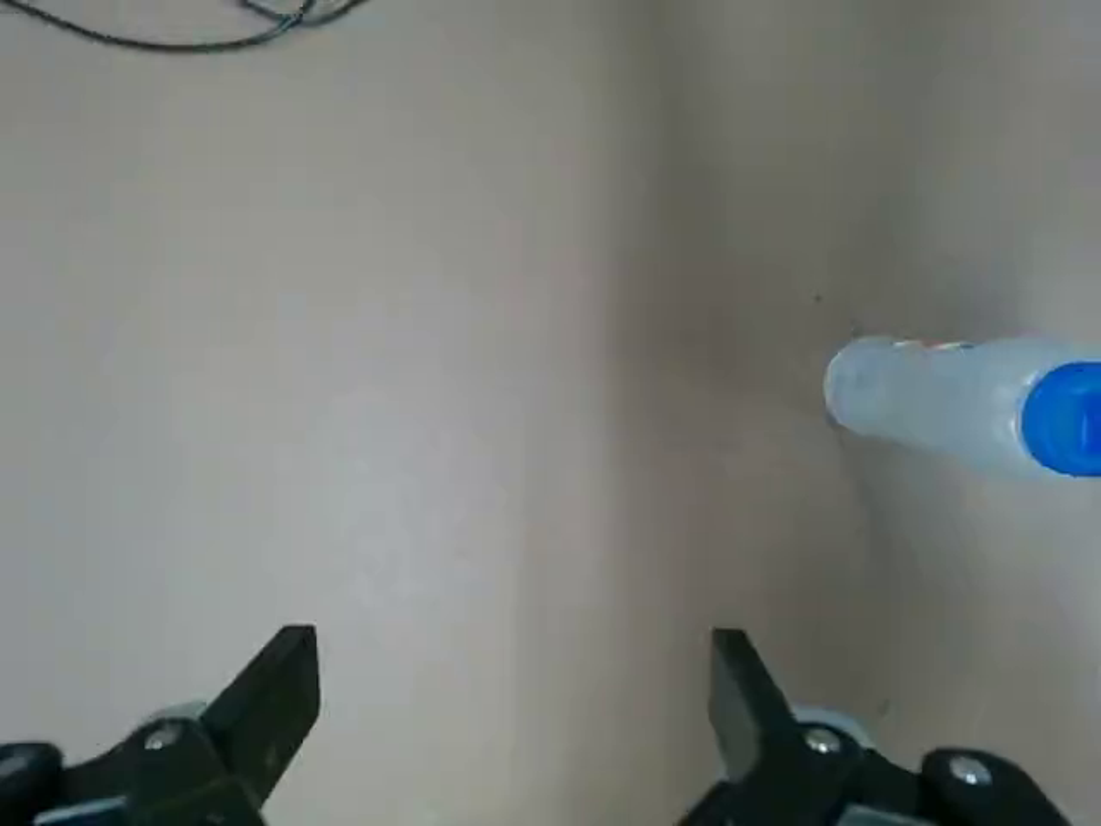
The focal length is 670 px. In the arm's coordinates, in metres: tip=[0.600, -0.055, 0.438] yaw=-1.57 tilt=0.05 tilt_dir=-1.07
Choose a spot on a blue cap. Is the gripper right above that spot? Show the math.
Blue cap: at (1060, 417)
Spot straight below the gripper: (529, 430)
Gap right in the picture: about 0.281 m
Gap up in the picture: about 0.032 m
Picture right, in the arm's axes = (cos(yaw), sin(yaw)) = (cos(-1.57), sin(-1.57)) = (0.001, -1.000)
Picture up, in the arm's axes = (-sin(yaw), cos(yaw)) = (1.000, 0.001)
Move = gap right * picture right + gap up * picture up = 0.281 * (0.001, -1.000) + 0.032 * (1.000, 0.001) = (0.032, -0.281) m
Goal = tip + move = (0.600, -0.055) + (0.032, -0.281) = (0.632, -0.336) m
Length of the move = sqrt(0.032^2 + (-0.281)^2) = 0.283 m
Lined up (within 0.02 m)? 0.283 >= 0.02, so no
